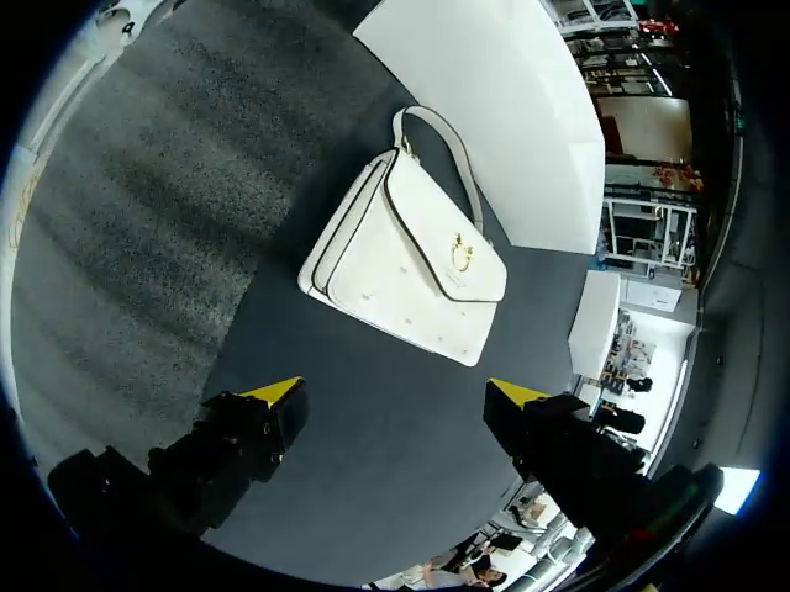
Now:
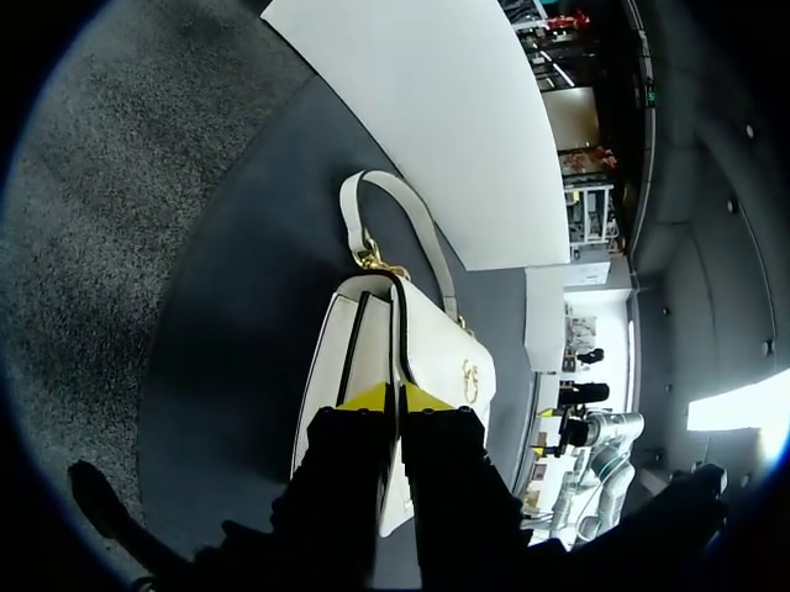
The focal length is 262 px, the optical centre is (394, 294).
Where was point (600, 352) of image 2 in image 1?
[649, 382]
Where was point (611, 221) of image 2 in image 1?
[690, 247]
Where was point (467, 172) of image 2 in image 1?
[507, 163]
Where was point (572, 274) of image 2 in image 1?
[644, 293]
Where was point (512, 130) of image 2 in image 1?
[539, 135]
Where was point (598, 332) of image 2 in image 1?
[653, 361]
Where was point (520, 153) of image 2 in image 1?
[546, 153]
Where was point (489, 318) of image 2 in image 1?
[531, 295]
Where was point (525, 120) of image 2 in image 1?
[548, 128]
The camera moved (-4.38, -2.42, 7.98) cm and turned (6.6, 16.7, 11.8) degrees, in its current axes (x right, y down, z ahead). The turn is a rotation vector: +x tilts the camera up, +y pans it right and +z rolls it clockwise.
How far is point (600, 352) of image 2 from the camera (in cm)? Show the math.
Same point in image 1: (649, 382)
Lens distortion: too large to triangulate
Depth: about 342.6 cm
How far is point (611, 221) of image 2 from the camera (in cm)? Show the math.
Same point in image 1: (690, 247)
Lens distortion: too large to triangulate
Depth: about 274.3 cm
